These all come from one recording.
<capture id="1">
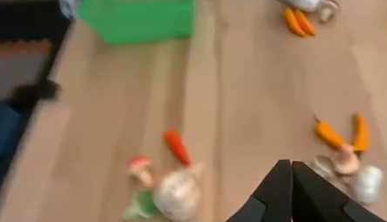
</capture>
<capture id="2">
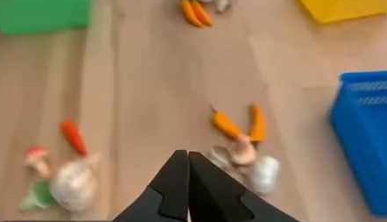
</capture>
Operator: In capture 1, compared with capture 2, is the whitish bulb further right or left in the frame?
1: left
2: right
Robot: 2
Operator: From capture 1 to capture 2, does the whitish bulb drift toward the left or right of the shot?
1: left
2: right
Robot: 1
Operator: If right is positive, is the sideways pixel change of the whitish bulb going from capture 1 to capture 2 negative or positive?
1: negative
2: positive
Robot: 1
